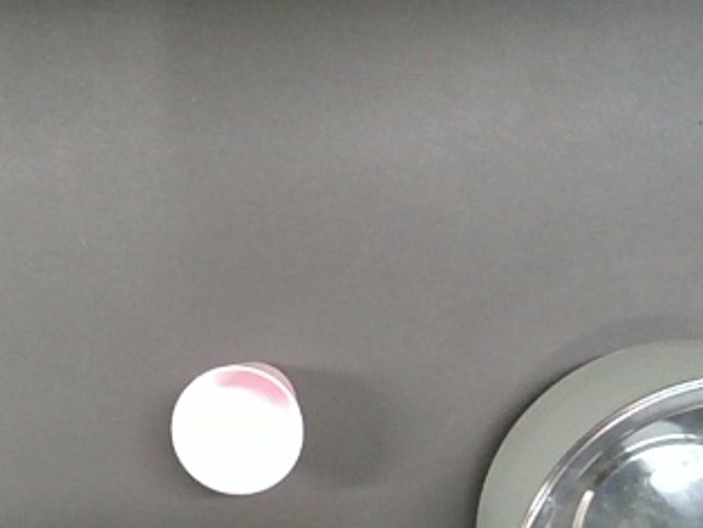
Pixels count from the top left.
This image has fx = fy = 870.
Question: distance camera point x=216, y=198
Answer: It's 0.580 m away.

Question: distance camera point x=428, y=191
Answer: It's 0.580 m away.

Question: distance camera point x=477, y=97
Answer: It's 0.579 m away.

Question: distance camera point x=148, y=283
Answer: It's 0.581 m away.

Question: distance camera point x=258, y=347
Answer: It's 0.581 m away.

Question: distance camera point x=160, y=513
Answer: It's 0.582 m away.

